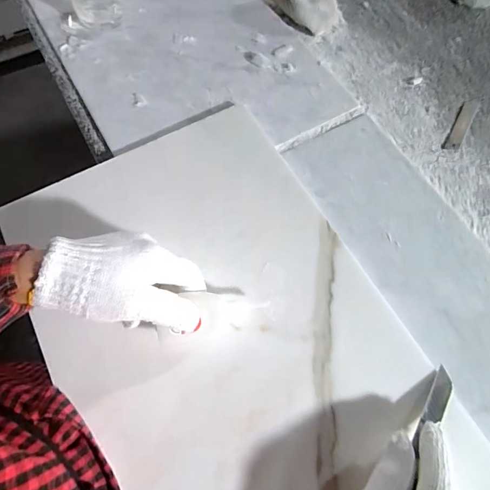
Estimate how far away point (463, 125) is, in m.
0.461
